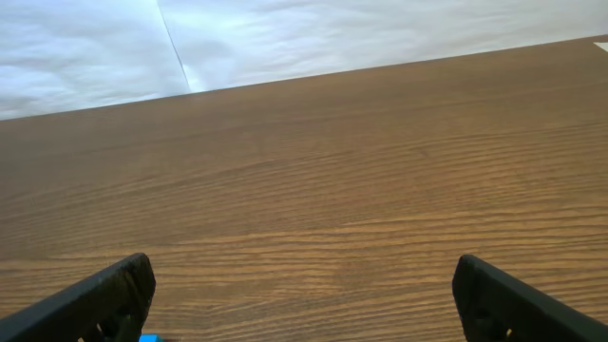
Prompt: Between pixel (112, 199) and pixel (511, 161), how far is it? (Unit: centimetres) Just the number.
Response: 49.0

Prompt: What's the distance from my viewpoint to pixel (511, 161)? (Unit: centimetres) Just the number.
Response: 35.6

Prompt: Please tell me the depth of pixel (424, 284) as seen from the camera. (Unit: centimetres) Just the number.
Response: 25.7

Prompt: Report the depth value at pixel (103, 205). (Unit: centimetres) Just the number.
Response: 39.3

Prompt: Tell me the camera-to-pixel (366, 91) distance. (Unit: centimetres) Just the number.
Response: 53.5

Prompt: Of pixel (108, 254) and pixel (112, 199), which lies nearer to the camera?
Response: pixel (108, 254)

